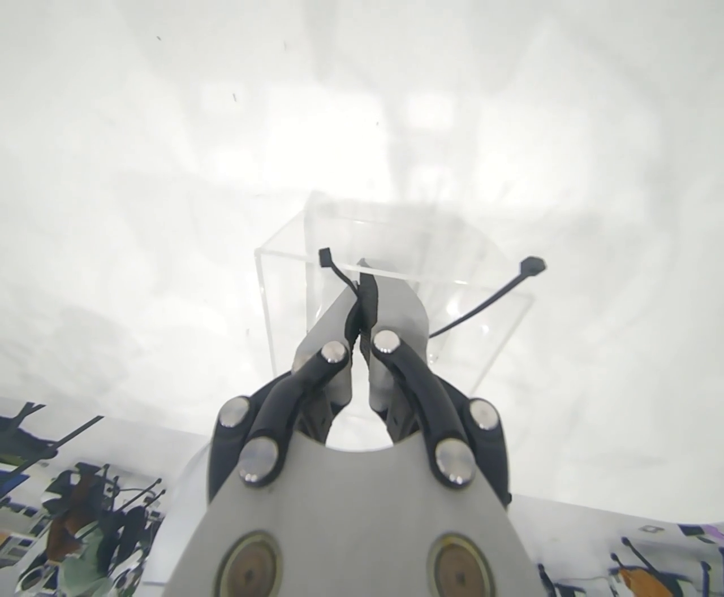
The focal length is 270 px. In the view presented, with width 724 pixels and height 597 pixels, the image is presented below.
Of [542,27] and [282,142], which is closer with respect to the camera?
[542,27]

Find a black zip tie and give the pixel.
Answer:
(328, 263)

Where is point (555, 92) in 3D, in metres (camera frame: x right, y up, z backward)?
(0.061, 0.063, -0.083)

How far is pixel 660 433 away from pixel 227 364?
318 millimetres

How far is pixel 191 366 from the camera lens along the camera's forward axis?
0.673 ft

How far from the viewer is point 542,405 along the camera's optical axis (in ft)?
0.580

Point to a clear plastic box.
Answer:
[283,316]

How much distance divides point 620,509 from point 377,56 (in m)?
0.422

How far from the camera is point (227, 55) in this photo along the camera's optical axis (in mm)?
87

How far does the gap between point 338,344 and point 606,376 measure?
0.172 metres

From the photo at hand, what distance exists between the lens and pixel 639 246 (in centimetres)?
10.8

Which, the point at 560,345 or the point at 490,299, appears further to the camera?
the point at 560,345

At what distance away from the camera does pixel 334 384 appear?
8.4cm

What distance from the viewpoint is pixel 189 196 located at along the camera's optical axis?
4.71 inches

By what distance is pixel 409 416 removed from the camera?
7.8 cm

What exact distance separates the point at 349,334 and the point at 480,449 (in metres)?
0.052

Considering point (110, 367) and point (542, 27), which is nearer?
point (542, 27)

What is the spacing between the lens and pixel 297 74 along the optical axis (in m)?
0.088

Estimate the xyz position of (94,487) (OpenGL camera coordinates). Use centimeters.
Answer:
(-286.6, -211.7, -260.0)
